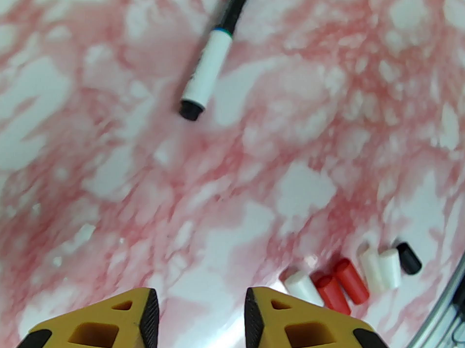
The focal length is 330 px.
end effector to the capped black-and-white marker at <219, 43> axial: 16.0 cm
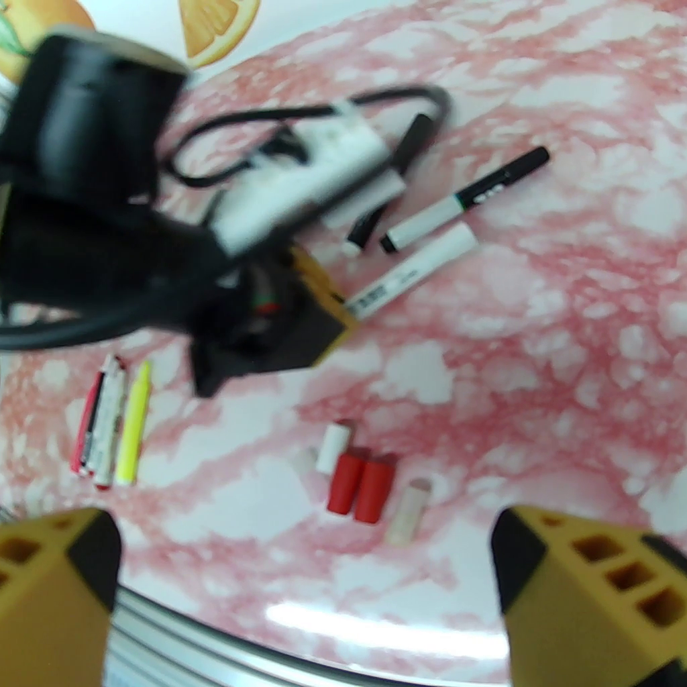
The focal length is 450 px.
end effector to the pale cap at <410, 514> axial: 10.4 cm
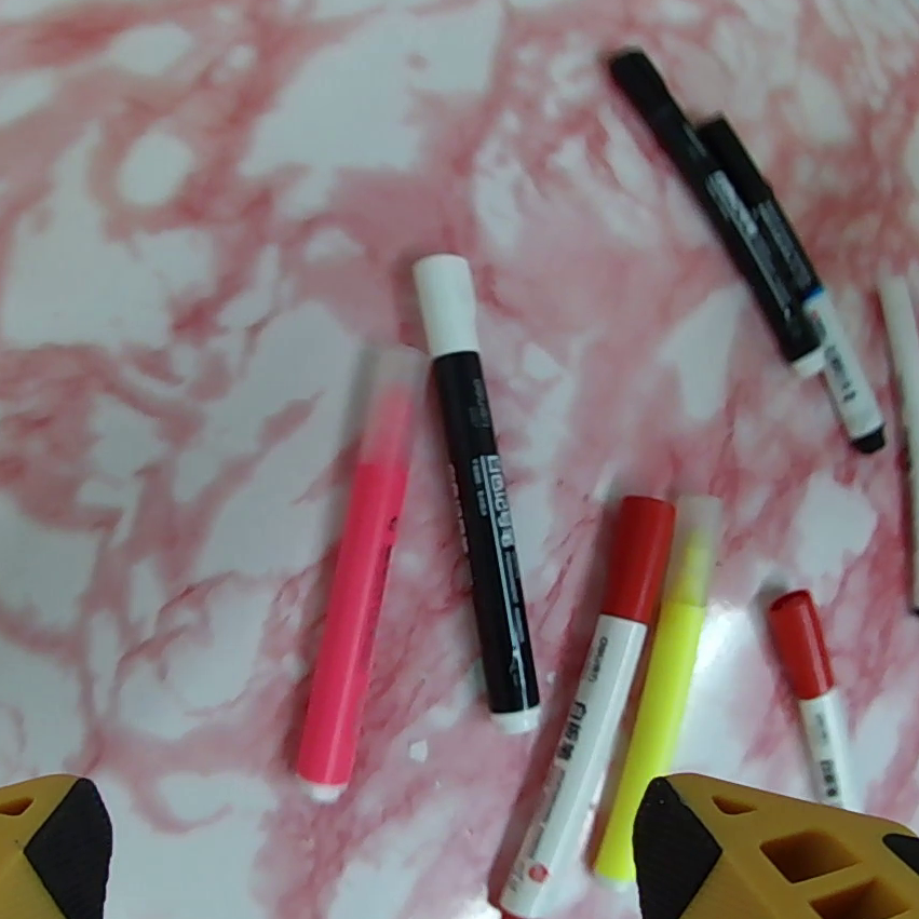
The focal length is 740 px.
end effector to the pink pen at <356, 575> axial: 10.6 cm
